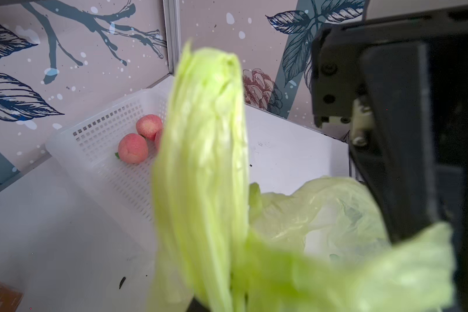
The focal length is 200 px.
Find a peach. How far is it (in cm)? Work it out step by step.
Location: (148, 125)
Endpoints: (139, 119), (157, 131)
Apparent size = √((157 - 139)² + (131 - 119)²) = 22 px
Real size ≈ 5.2 cm
Distance = focal length · real size / apparent size = 200 · 5.2 / 22 = 47.3 cm
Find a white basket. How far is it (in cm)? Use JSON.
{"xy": [82, 144], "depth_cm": 43.3}
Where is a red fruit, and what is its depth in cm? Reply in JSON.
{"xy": [133, 146], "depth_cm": 44.7}
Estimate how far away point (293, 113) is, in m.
0.76
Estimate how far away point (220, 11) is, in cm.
65.6
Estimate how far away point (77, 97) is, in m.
0.54
